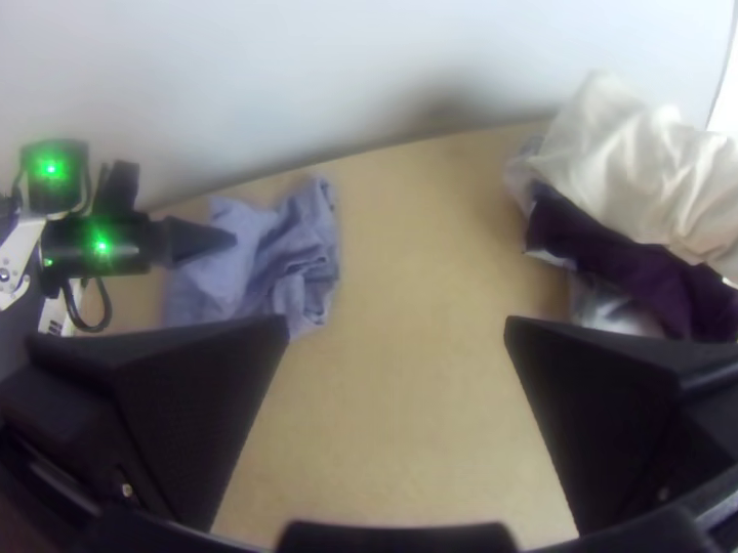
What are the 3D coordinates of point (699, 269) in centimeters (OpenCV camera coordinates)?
(26.3, 0.5, 18.9)

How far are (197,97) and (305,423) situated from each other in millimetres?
600

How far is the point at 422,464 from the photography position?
0.996 ft

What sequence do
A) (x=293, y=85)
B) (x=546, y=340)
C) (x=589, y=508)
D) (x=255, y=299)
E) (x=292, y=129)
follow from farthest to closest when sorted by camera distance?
(x=292, y=129) → (x=293, y=85) → (x=255, y=299) → (x=546, y=340) → (x=589, y=508)

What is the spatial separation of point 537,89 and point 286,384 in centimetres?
61.3

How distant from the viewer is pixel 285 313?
1.361ft

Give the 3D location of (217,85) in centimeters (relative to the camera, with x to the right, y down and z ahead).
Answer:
(-29.0, -34.2, 53.9)

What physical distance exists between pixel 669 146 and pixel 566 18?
36.2 cm

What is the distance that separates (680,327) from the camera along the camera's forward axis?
0.196m

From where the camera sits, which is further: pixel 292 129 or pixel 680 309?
pixel 292 129

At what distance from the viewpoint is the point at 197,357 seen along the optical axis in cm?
6.7

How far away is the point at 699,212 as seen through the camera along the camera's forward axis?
167mm

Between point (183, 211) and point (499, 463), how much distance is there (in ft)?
2.250

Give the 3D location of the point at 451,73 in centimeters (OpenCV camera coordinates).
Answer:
(13.4, -33.8, 50.5)

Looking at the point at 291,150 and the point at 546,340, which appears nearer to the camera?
the point at 546,340

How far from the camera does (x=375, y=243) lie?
43.8 centimetres

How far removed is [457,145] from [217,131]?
1.617 feet

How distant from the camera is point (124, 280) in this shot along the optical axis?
0.623 meters

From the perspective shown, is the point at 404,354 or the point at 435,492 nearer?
the point at 435,492

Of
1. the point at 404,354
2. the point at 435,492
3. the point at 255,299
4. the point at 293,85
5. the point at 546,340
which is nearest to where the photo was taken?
the point at 546,340

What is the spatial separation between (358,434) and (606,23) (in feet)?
2.249

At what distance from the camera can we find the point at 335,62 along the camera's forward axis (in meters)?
0.503

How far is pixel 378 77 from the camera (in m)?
0.525
